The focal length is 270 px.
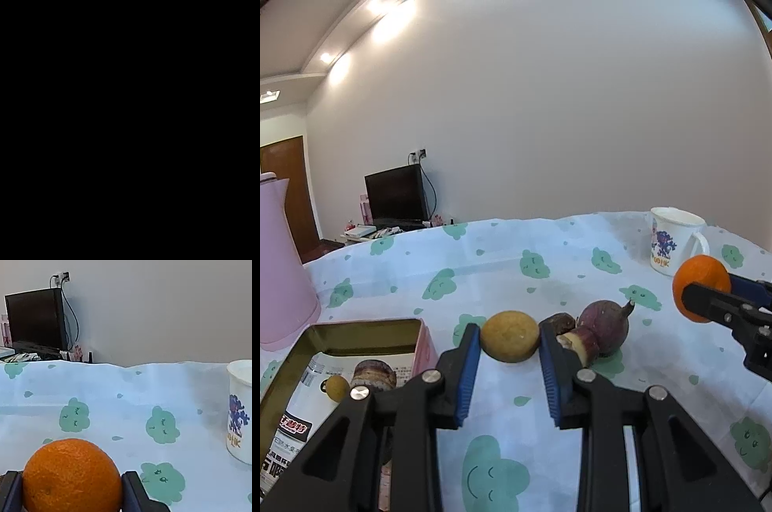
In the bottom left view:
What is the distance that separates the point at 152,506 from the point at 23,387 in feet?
1.190

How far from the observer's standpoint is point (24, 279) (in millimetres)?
2141

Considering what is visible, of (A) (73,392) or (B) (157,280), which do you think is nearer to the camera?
(A) (73,392)

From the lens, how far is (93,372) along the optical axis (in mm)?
413

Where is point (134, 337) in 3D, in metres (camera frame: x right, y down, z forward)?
(0.053, -0.282, 1.579)

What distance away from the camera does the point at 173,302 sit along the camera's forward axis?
4.447 ft

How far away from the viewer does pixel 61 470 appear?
101 millimetres

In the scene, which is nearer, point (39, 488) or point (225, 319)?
point (39, 488)

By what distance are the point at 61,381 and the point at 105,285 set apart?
1.345 metres

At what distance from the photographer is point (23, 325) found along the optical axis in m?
2.064

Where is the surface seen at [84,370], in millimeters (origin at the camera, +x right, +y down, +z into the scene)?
(-62, -24, 415)

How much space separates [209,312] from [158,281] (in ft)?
1.066

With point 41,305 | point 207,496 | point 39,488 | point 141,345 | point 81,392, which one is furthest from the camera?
point 41,305

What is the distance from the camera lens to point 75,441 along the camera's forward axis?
11.5 cm

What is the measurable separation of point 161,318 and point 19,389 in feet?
3.763

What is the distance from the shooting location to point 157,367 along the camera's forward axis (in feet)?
1.350

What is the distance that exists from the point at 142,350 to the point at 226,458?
130.8 cm

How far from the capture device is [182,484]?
24.9 centimetres

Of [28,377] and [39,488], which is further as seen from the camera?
[28,377]

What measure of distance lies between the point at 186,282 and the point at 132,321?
418 mm

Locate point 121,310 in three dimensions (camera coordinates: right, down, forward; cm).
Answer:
(-1.7, -44.4, 158.7)

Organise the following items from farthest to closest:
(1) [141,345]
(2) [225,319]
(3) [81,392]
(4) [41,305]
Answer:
(4) [41,305], (1) [141,345], (2) [225,319], (3) [81,392]

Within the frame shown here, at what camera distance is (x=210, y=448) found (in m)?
0.312
